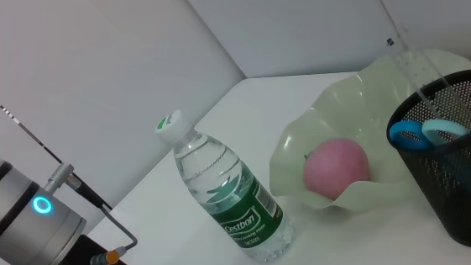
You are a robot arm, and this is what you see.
How much distance separates the camera from the bottle in cm? Spell it out. Answer: Forty-eight centimetres.
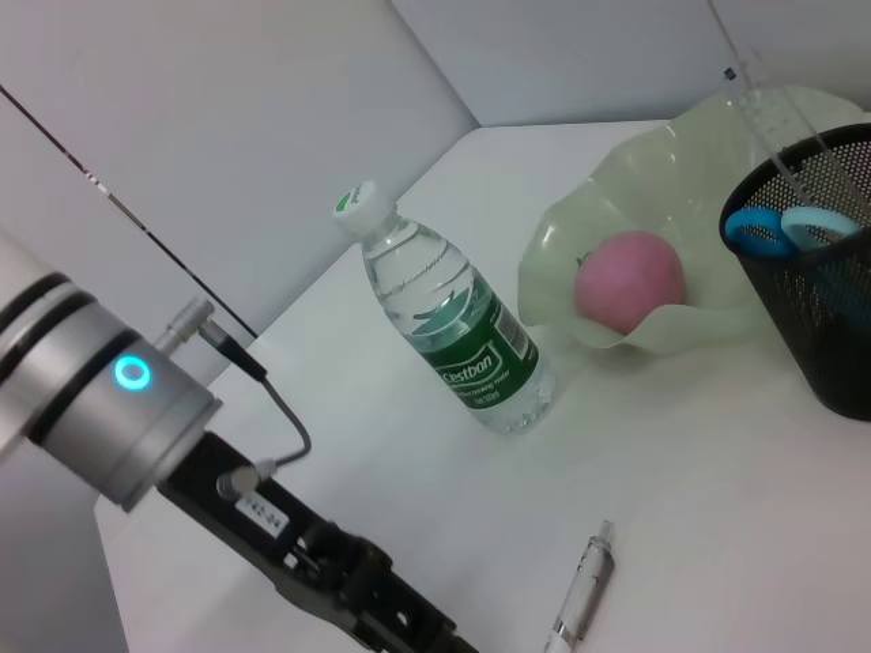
How much distance separates the camera from the pen in cm? Spell it out. Answer: Thirty-nine centimetres.
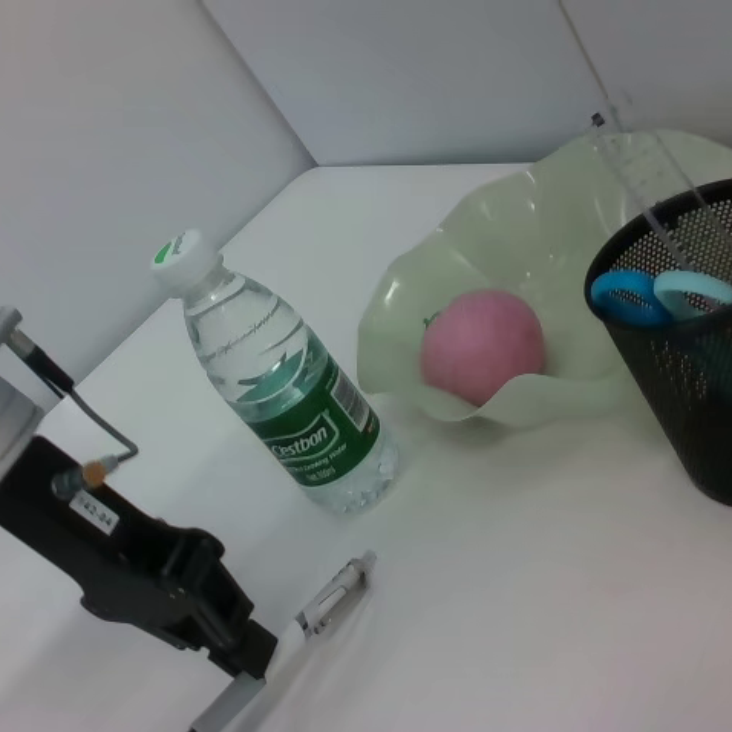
How much distance separates the camera from the bottle in cm? Spell it out. Answer: Forty-seven centimetres.
